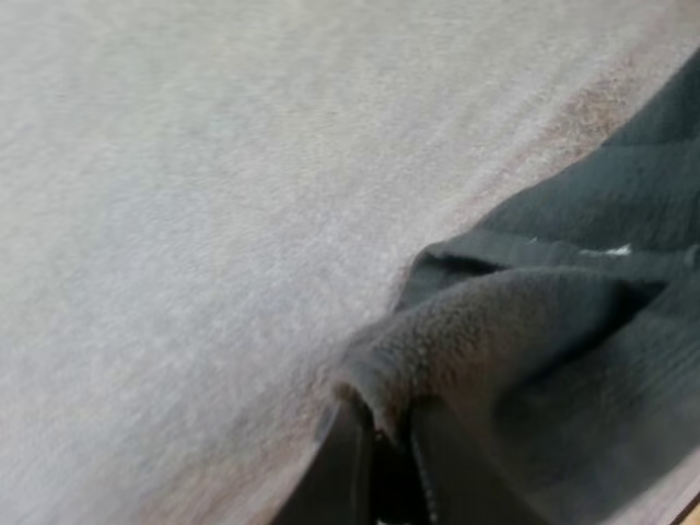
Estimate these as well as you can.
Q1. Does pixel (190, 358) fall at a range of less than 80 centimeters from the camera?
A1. Yes.

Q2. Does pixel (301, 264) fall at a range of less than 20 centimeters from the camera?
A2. No.

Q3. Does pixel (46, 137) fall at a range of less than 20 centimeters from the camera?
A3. No.

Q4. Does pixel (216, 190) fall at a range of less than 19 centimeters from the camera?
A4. No.

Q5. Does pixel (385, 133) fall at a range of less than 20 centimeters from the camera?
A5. No.

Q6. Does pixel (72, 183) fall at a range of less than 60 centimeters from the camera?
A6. Yes.

